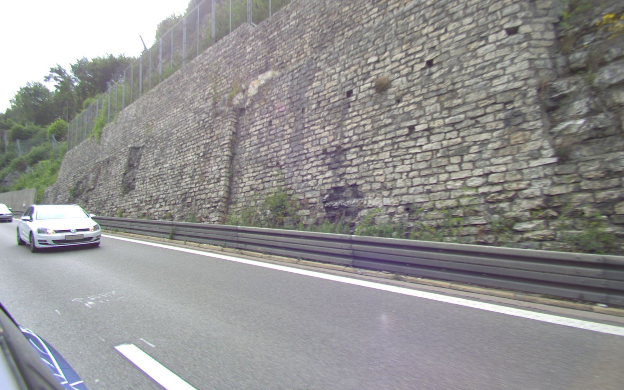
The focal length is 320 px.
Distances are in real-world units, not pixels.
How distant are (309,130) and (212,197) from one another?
454 cm

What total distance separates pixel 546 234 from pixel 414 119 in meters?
3.51

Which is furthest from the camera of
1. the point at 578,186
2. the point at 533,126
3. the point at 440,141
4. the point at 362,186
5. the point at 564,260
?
the point at 362,186

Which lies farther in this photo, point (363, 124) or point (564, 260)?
point (363, 124)

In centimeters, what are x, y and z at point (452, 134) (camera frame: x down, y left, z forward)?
(-124, -310, 692)

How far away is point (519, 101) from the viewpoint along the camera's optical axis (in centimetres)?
623

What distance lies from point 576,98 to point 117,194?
19914mm

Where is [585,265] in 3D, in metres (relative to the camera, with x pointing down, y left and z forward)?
(0.95, -3.80, 4.44)

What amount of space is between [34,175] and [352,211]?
65661mm

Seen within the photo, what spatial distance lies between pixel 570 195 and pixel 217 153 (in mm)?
10492

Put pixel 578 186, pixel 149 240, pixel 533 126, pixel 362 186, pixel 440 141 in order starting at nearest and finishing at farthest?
pixel 578 186 → pixel 533 126 → pixel 440 141 → pixel 362 186 → pixel 149 240

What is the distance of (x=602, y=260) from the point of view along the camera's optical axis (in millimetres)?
4345

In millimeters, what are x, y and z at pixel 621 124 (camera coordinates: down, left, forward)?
(-1094, -5105, 5271)

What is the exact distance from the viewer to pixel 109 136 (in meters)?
23.8

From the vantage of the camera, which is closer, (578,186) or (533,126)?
(578,186)

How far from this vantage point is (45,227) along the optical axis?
10.9 metres

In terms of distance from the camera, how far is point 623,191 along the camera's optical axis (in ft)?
16.5

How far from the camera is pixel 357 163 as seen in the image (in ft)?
27.6

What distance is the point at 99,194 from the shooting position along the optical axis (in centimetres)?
2019

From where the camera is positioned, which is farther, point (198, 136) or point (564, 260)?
point (198, 136)

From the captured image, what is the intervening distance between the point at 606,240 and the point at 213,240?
9290mm

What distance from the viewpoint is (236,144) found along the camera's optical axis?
39.9 ft

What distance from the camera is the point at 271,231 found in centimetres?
846
